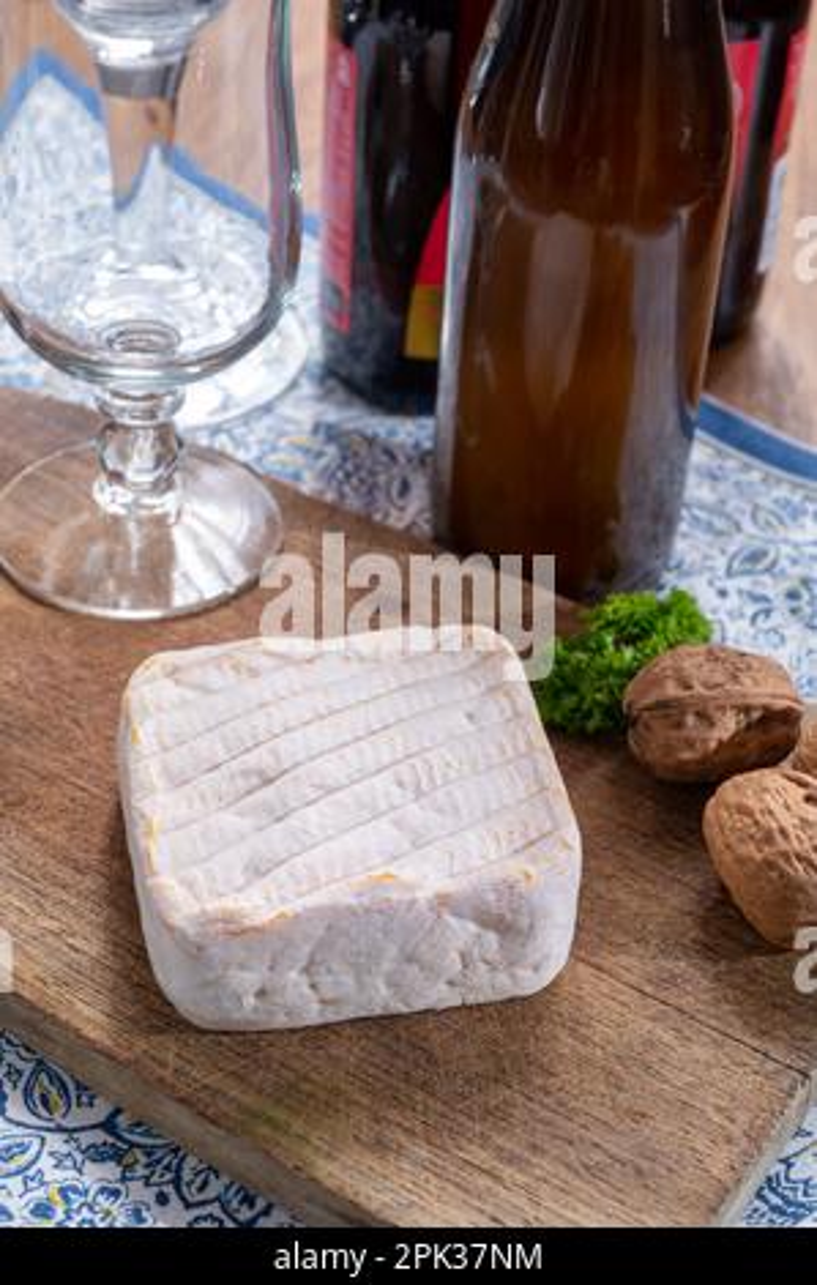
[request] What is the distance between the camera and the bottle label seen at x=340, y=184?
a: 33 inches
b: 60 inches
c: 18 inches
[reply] a
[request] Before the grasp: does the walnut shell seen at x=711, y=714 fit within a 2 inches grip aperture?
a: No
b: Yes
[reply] b
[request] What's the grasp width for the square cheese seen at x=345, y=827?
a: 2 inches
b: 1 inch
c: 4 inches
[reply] c
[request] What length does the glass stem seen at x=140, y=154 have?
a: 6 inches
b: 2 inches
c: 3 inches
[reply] b
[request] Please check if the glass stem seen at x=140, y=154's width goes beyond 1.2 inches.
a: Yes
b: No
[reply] b
